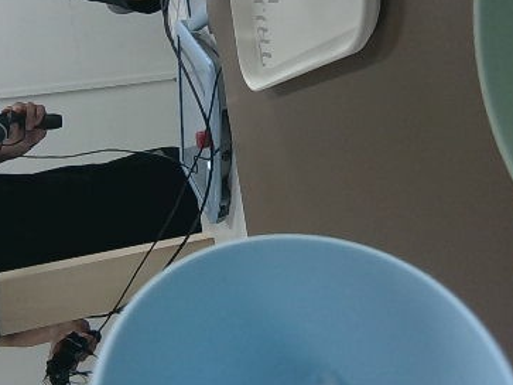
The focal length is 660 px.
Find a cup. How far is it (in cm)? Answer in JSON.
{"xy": [310, 341], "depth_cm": 18.3}
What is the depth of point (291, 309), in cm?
18.1
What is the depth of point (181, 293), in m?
0.17
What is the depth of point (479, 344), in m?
0.15
